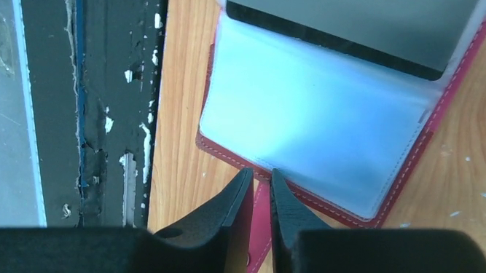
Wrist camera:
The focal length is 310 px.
Query: How far in front of the tool tip does the white fleck seen at (157, 16) sit along the gripper's pointing direction, ignoring sideways offset?
Result: About 73 millimetres.
Query: Figure out whether the white fleck seen at (157, 16) lies left or right of the hand.
Result: Left.
